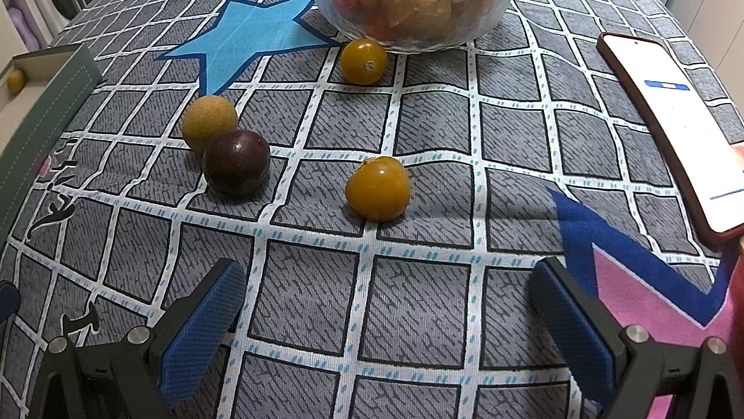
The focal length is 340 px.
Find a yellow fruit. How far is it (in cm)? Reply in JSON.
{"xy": [378, 187], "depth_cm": 11.2}
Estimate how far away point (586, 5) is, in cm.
23.9
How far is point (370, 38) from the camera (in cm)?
16.5
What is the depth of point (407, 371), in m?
0.09
